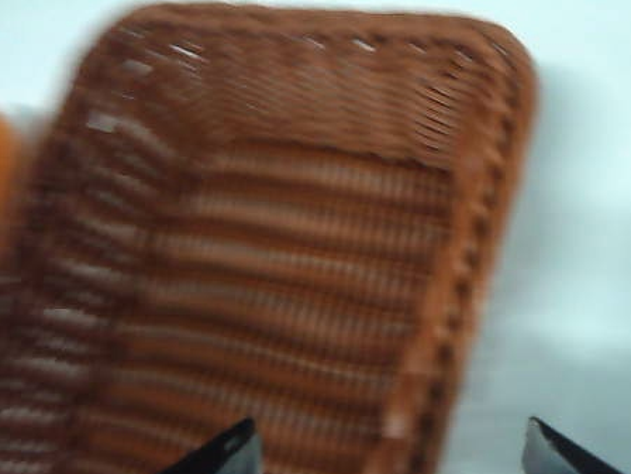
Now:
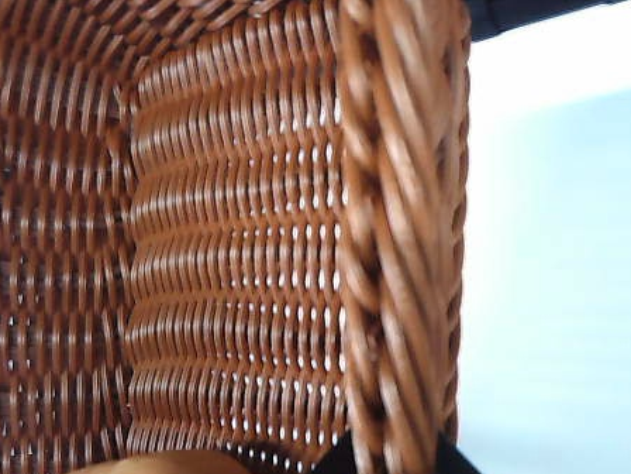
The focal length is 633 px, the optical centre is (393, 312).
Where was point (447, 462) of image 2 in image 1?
on the gripper
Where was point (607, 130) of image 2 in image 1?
out of view
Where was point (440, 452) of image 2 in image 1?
on the gripper
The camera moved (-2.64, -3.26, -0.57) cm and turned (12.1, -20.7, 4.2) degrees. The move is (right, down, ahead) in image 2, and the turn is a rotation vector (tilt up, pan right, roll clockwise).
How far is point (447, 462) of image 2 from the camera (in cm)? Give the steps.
In image 1: it moves with the camera, so can't triangulate
Estimated depth ≈ 10.8 cm
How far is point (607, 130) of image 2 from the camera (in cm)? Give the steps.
In image 1: out of view, so can't triangulate
Estimated depth ≈ 35.5 cm
